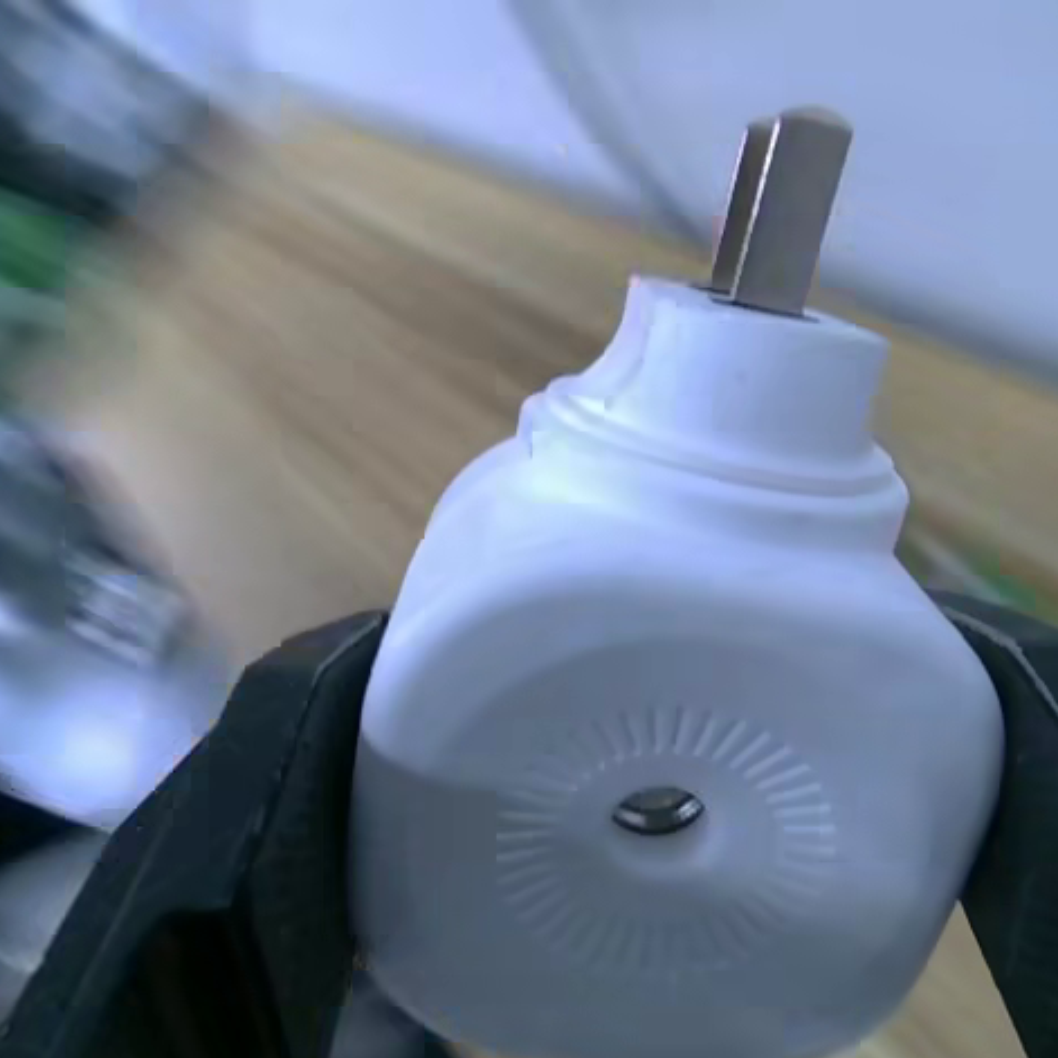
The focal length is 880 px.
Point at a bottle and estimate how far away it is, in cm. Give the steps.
Position in the image: (675, 785)
Opposite edges: (417, 556), (941, 616)
Size in pixels = √((941 − 417)² + (616 − 556)²) = 527 px
Actual size ≈ 4.6 cm
Distance from the camera = focal length × actual size ÷ size in pixels = 880 × 4.6 ÷ 527 = 7.7 cm
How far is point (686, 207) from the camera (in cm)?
39.8
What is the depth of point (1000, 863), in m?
0.077
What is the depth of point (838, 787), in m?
0.073
